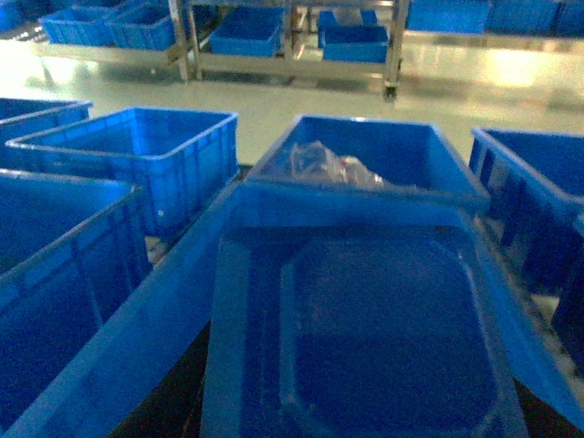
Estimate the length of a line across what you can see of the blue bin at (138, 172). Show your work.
Actual size ≈ 43.7 cm
Edge pixels: (48, 172), (236, 172)
Size in the image = 236 − 48 = 188 px
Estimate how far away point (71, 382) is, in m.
0.225
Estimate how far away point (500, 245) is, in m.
0.687
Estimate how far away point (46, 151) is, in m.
0.637
